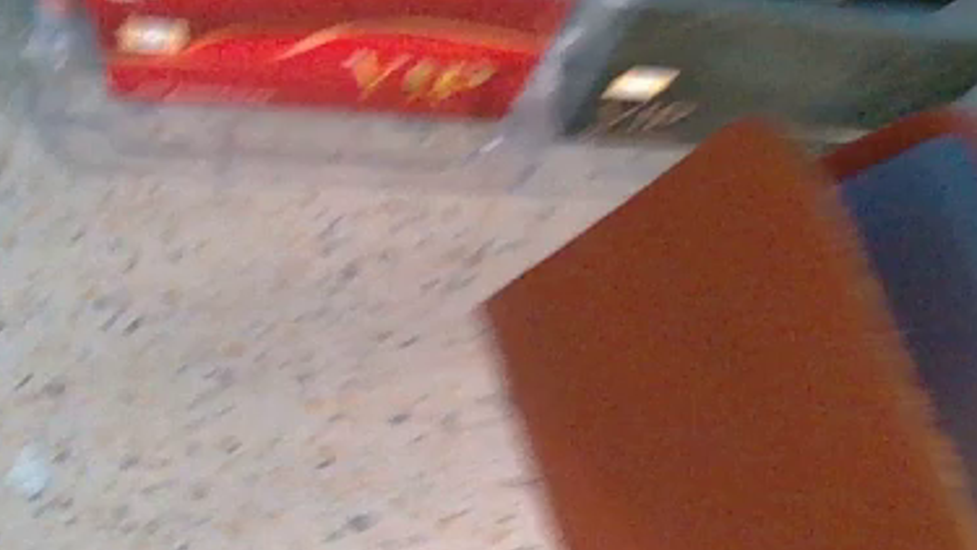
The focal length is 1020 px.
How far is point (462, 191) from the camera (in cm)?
23.5
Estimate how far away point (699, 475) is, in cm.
10.6
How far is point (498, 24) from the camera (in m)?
0.190
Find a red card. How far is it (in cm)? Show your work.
Position in the image: (235, 27)
Edges: (89, 14), (537, 61)
Apparent size = √((537 − 89)² + (61 − 14)²) = 450 px
Real size ≈ 8.5 cm
Distance from the camera = focal length × real size ÷ apparent size = 1020 × 8.5 ÷ 450 = 19.3 cm
